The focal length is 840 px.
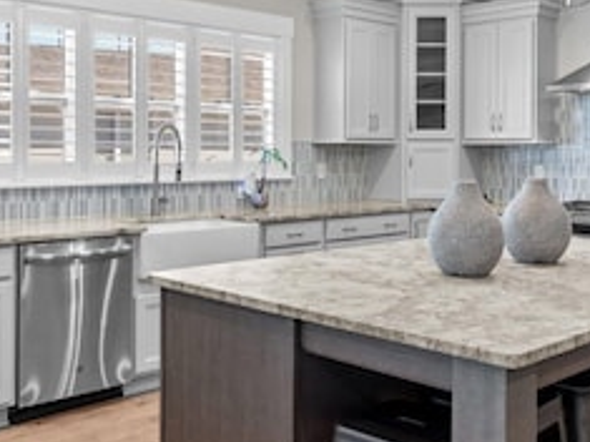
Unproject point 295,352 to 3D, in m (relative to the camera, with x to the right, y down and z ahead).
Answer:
(0.00, 0.34, 2.23)

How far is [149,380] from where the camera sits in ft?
14.8

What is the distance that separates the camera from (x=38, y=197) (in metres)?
4.49

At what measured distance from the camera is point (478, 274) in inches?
103

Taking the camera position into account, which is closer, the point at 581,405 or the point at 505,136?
the point at 581,405

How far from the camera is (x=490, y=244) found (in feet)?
8.46

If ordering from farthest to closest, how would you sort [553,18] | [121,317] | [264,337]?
[553,18] → [121,317] → [264,337]

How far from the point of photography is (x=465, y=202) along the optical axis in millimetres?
2605

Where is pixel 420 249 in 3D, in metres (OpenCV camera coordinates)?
(0.49, 0.11, 3.31)

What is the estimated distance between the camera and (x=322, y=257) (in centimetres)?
302

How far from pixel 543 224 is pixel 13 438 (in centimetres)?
248

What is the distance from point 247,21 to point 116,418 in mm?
2657

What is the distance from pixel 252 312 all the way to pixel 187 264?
6.83 ft

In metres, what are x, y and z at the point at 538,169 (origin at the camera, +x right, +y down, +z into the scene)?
(1.79, -0.39, 6.18)

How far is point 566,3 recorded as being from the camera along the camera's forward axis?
10.5 feet

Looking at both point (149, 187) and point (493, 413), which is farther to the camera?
point (149, 187)

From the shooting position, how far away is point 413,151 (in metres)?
6.15

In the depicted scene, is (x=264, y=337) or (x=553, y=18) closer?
(x=264, y=337)

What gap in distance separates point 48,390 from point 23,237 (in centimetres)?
75

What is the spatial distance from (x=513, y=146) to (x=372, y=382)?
421 cm

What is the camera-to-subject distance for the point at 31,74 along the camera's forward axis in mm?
4399

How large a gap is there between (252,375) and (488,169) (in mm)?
4496

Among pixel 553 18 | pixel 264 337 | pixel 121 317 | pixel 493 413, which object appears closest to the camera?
pixel 493 413
